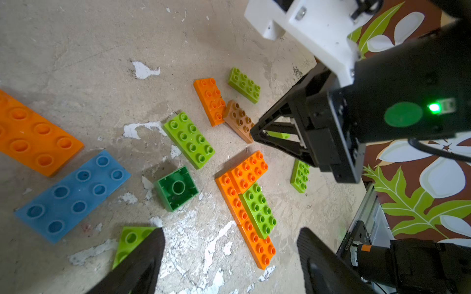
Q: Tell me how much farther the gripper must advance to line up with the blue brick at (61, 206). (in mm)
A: Approximately 28 mm
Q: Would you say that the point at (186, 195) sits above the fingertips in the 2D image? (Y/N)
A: Y
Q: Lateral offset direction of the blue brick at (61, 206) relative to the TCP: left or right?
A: Left
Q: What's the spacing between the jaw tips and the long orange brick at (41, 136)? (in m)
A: Approximately 0.16 m
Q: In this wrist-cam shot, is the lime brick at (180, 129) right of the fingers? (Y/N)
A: N
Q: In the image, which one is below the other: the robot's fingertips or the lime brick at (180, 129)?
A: The robot's fingertips
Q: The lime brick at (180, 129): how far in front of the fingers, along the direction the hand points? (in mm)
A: Approximately 119 mm
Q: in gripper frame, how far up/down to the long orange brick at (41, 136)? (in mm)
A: 37 mm up
